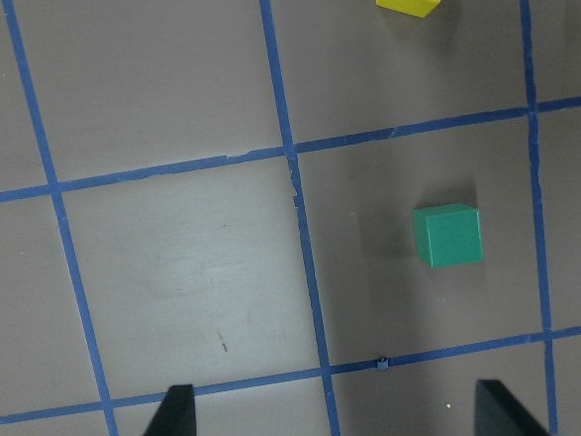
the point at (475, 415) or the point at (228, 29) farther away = the point at (228, 29)
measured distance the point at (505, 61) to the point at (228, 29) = 27 centimetres
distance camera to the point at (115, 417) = 50 centimetres
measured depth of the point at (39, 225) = 47 centimetres
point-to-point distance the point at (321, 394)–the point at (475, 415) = 38 centimetres
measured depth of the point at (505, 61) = 45 centimetres
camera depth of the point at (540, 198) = 47 centimetres
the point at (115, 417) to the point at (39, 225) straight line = 22 centimetres
